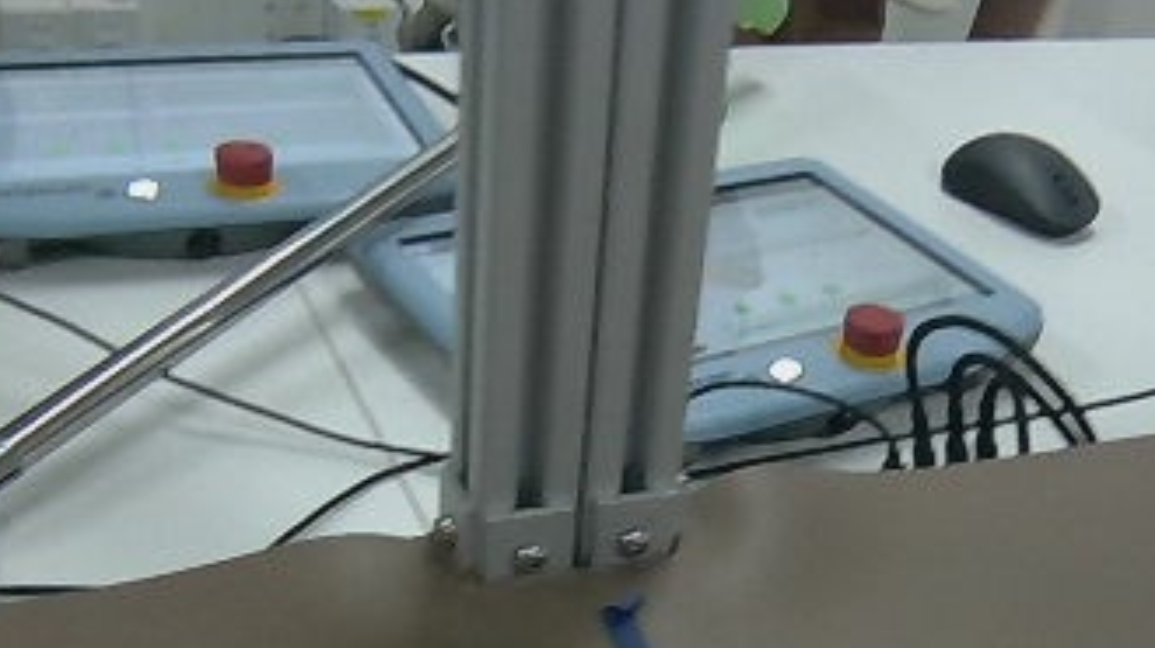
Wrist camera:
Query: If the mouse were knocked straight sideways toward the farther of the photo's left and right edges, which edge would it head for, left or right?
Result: left
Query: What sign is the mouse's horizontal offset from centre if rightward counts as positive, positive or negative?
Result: positive
